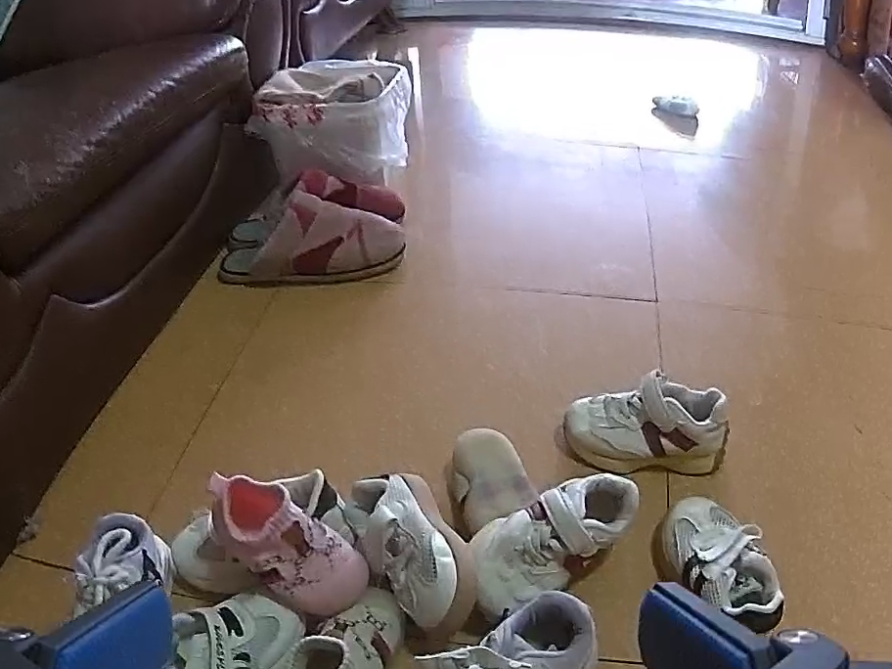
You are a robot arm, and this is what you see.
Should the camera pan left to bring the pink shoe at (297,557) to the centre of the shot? yes
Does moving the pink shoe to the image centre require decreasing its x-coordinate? no
